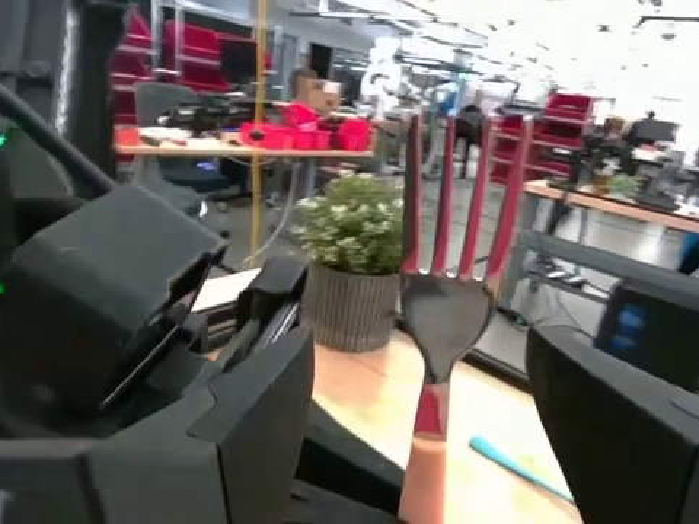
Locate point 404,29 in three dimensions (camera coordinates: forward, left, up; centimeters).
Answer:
(484.9, -57.4, 242.1)

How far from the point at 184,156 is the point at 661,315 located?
8.112ft

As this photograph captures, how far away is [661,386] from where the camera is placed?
7.1 cm

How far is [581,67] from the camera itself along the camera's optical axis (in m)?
4.567

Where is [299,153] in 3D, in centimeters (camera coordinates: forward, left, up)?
(277.5, 29.0, 63.7)

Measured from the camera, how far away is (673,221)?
224.4cm

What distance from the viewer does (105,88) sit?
380 mm

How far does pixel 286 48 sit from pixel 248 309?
4.897 meters

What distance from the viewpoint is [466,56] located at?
501.1 centimetres

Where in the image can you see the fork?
(446, 323)

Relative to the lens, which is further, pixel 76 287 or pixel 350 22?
pixel 350 22

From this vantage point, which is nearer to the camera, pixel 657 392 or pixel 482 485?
pixel 657 392

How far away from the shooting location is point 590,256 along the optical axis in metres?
2.627

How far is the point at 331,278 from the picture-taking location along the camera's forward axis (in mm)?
587

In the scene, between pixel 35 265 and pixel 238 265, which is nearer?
pixel 35 265

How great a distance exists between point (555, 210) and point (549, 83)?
8.345 ft

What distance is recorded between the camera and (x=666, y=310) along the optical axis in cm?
217.7

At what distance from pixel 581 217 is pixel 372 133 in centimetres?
155.6
